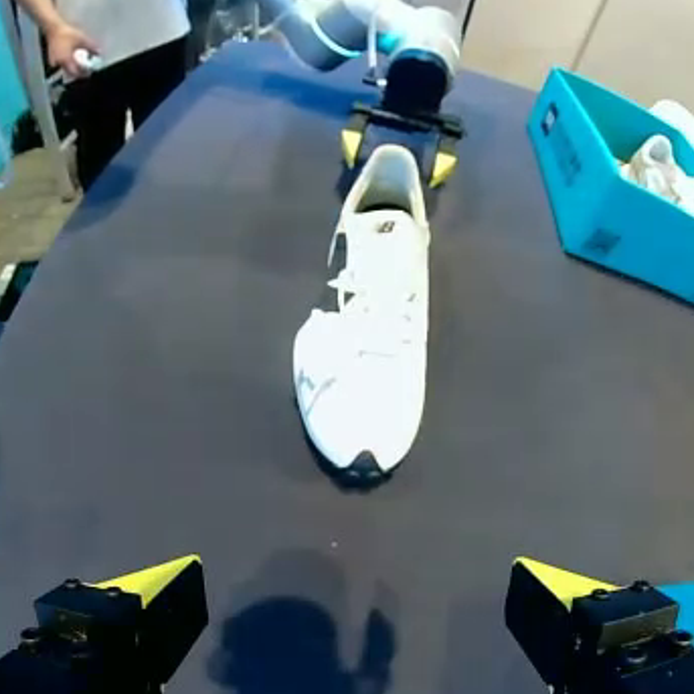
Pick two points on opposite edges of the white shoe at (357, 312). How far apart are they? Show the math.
True span ≈ 9.0 cm
Opposite edges: (313, 311), (426, 315)
Span in the image = sqrt((426 - 313)^2 + (315 - 311)^2) = 113 px
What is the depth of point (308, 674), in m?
0.278
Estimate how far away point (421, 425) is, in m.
0.366
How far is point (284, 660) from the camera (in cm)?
28.0
